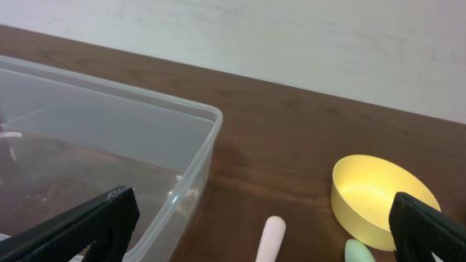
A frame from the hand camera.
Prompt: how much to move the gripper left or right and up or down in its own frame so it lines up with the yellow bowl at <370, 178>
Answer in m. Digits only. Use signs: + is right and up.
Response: [0.149, -0.157]

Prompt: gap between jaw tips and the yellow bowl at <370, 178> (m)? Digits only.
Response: 0.310

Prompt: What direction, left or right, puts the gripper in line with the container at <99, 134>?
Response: left

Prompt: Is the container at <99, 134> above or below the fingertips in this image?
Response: above

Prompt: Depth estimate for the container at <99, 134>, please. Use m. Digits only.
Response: 0.325

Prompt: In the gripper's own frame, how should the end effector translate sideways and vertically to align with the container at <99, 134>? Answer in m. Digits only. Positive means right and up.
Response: [-0.199, -0.087]

